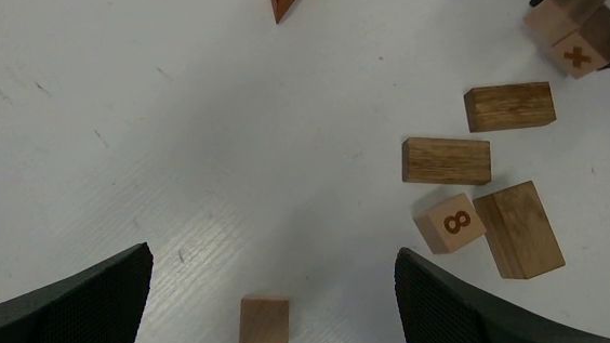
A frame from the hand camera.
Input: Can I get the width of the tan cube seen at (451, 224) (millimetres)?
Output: Somewhere near 37 millimetres.
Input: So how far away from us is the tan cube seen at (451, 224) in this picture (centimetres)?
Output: 27.4 centimetres, roughly.
